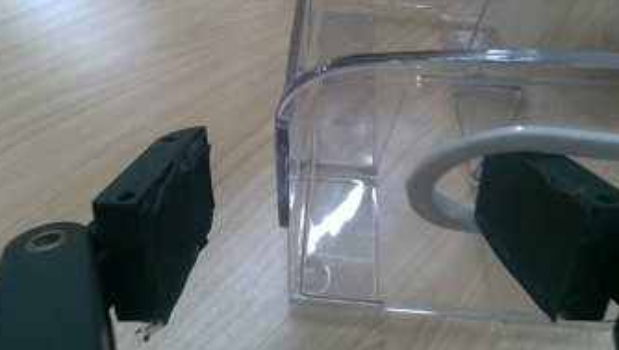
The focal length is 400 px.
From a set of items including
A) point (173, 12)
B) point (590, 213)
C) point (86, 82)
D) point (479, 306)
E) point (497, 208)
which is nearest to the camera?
point (590, 213)

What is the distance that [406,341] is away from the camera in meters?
0.180

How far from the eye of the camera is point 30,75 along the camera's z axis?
0.261 meters

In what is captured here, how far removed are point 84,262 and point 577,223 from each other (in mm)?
86

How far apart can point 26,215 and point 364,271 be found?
6.72 inches

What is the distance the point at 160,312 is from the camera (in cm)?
7.9

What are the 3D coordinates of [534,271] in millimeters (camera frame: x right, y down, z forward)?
(48, 20, 84)

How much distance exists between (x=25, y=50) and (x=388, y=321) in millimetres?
288

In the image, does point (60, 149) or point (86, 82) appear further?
point (86, 82)

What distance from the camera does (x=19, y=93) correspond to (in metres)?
0.251

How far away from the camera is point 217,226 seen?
0.207 meters

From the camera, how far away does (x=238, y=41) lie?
28.9 centimetres

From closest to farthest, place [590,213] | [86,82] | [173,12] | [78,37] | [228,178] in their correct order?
[590,213], [228,178], [86,82], [78,37], [173,12]

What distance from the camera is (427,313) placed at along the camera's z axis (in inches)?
7.36

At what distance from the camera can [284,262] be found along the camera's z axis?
7.80 inches

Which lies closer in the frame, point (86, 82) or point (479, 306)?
point (479, 306)

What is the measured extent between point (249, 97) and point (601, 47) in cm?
28.9

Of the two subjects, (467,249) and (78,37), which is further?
(78,37)

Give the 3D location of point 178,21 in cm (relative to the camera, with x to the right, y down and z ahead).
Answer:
(-9.8, -11.6, 30.0)

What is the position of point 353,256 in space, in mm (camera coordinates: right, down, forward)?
(22, 40, 201)

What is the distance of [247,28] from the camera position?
0.298 metres

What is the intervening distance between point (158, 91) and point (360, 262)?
16.6 cm

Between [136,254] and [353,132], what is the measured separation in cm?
18.5
